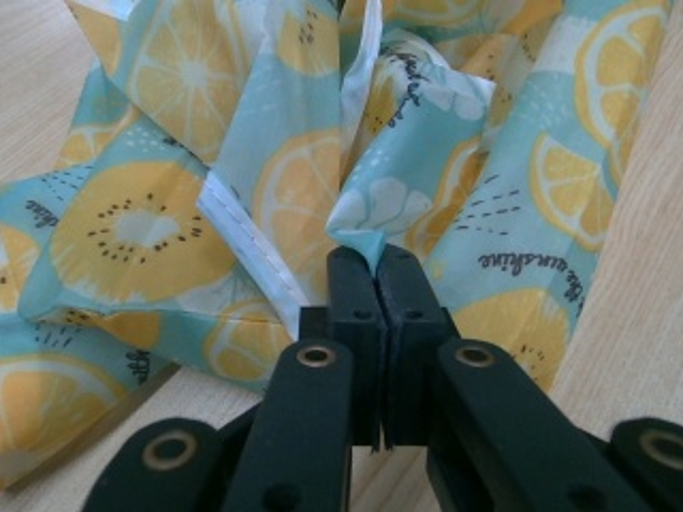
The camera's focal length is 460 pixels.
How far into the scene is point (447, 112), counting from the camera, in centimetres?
12.6 centimetres
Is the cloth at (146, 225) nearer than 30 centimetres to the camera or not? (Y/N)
Y
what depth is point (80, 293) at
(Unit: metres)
0.115 metres
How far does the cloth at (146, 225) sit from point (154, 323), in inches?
1.1 inches
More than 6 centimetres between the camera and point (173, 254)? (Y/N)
Y
